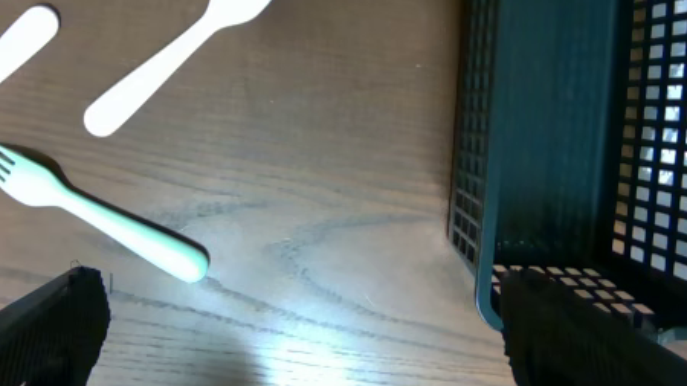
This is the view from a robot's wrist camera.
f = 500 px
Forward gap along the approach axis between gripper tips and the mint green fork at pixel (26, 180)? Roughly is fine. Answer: 19 centimetres in the pointing direction.
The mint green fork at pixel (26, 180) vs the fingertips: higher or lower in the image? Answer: In the image, the mint green fork at pixel (26, 180) appears higher than the fingertips.
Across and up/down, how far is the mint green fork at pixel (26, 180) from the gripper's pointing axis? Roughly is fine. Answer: The sideways and vertical offset from the gripper's axis to the mint green fork at pixel (26, 180) is 17 centimetres to the left and 10 centimetres down.
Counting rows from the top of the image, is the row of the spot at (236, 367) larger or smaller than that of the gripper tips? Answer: The row number is larger for the spot at (236, 367).
